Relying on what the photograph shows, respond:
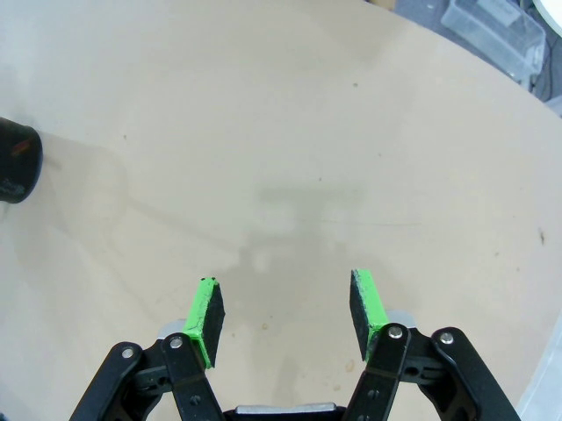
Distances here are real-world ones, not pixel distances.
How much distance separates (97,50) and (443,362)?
344mm

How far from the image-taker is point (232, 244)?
24.1 centimetres

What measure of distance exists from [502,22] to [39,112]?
61.38 inches

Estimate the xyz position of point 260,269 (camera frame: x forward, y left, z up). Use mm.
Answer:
(241, 16, -41)

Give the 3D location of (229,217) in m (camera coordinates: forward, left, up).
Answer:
(0.241, 0.040, 0.000)

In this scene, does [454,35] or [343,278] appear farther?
[454,35]

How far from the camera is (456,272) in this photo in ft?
0.796

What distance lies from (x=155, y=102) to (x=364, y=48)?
18.3 centimetres

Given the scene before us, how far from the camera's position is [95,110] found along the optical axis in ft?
0.787

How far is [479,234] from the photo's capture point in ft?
0.797

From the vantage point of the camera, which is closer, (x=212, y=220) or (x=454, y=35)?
(x=212, y=220)

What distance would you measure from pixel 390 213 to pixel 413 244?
3.2cm

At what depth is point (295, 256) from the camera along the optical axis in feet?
0.792

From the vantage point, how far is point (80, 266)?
239mm

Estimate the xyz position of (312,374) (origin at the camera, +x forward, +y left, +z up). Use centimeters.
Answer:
(24.3, -2.5, -13.1)

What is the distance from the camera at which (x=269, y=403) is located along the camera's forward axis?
24.3cm

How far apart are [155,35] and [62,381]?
350mm

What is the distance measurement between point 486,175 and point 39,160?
41.4 cm

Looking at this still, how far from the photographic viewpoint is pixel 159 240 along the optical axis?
240 millimetres

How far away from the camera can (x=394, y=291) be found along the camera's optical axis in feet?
0.795
